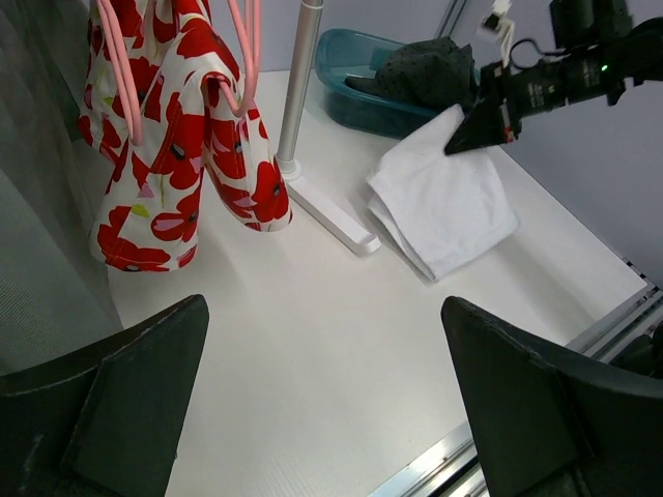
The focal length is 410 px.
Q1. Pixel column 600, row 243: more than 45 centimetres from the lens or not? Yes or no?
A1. Yes.

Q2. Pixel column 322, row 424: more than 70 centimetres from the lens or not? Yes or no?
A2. No.

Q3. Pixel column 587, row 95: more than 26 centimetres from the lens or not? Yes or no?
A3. Yes.

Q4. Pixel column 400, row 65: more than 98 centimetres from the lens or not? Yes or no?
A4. No.

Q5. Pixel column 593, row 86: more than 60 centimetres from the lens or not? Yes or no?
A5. No.

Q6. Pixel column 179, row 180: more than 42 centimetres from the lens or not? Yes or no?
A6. No.

